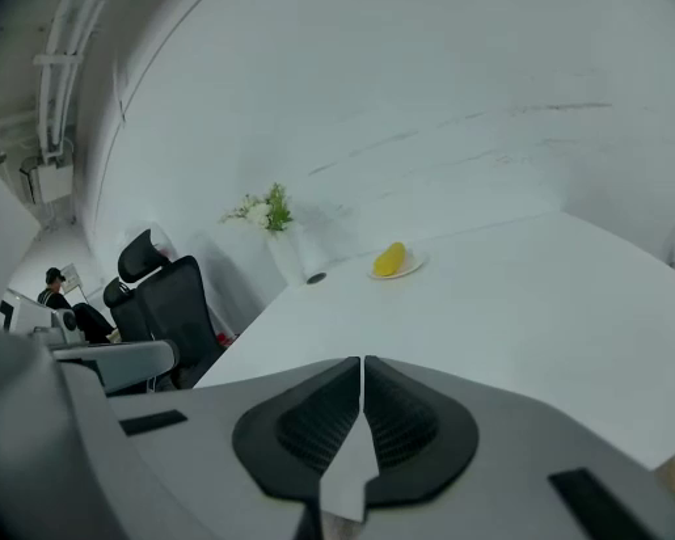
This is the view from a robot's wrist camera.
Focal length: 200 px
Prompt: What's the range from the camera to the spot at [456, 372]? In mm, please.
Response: 189

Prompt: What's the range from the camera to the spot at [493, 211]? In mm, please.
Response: 452

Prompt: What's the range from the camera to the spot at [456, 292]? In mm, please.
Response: 305

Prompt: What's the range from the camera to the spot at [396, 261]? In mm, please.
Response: 455

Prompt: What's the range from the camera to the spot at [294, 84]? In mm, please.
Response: 479

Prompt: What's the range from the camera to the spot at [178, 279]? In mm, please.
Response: 861

